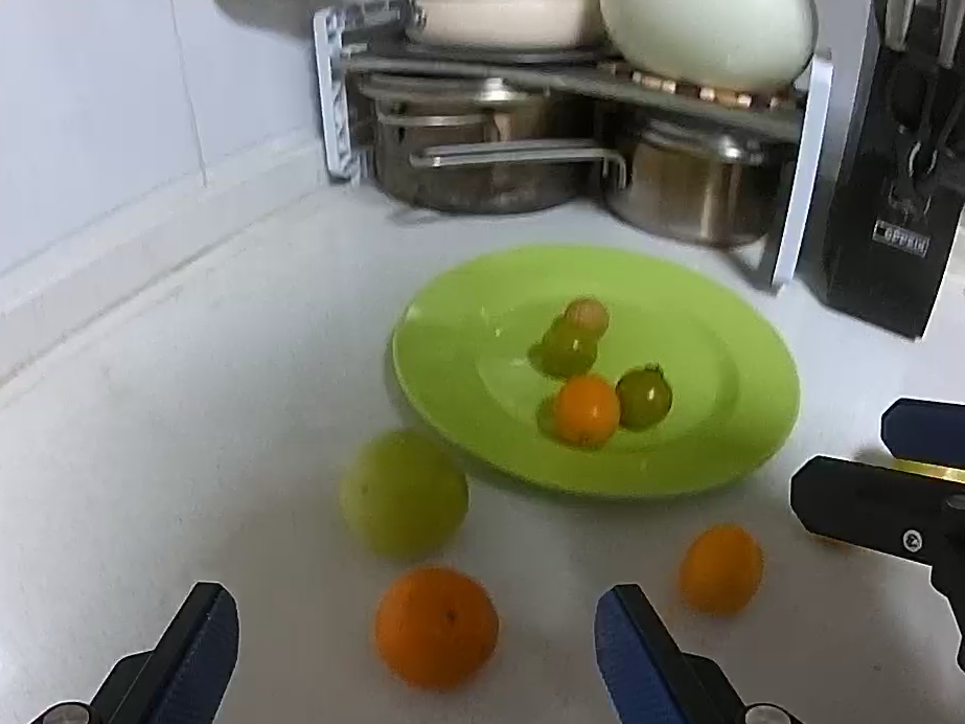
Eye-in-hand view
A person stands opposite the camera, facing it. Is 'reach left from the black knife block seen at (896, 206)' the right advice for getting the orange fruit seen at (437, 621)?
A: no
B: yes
A
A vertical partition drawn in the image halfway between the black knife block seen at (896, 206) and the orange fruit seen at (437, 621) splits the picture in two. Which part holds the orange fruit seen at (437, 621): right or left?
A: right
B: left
B
